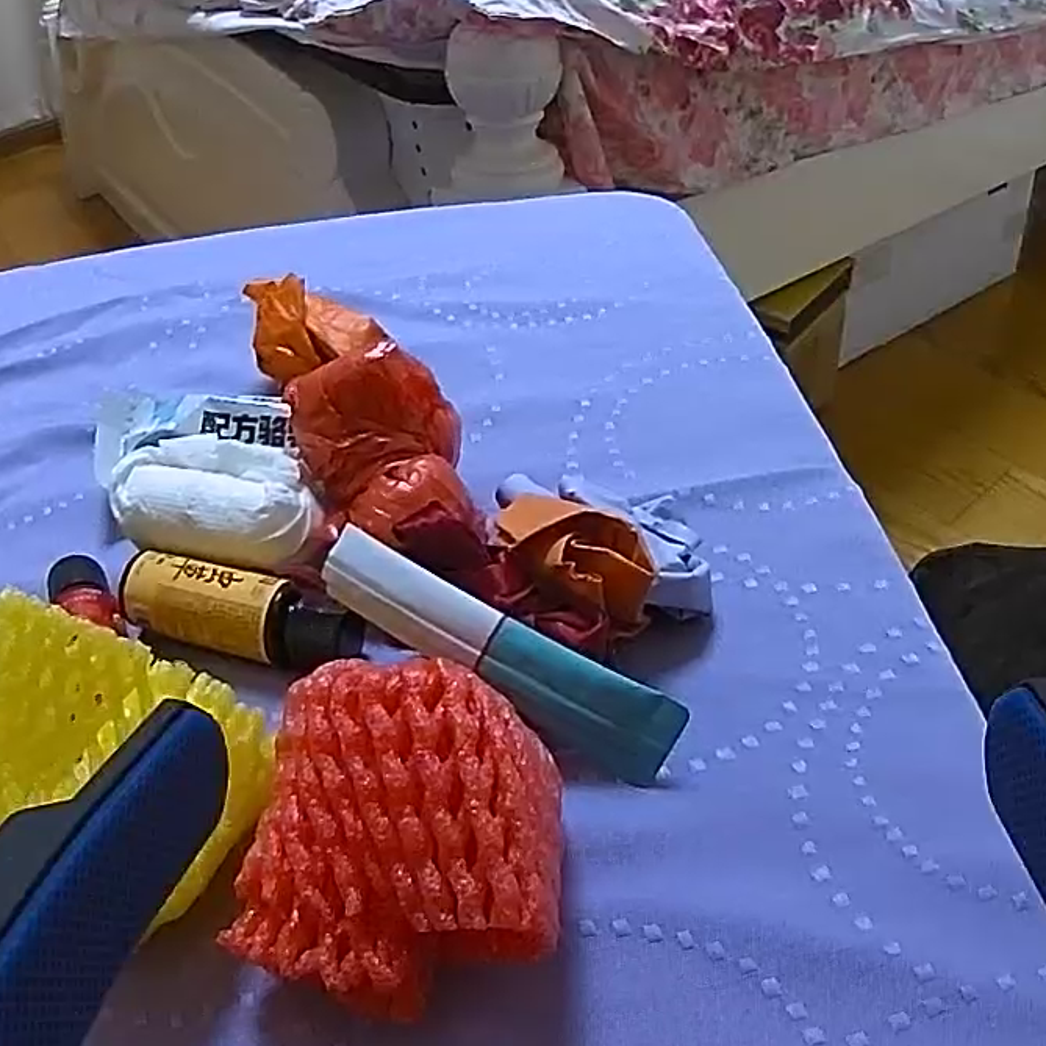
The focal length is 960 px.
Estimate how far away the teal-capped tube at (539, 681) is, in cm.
22.8
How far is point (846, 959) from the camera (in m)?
0.18
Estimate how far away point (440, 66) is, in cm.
76.8
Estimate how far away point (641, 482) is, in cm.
30.8
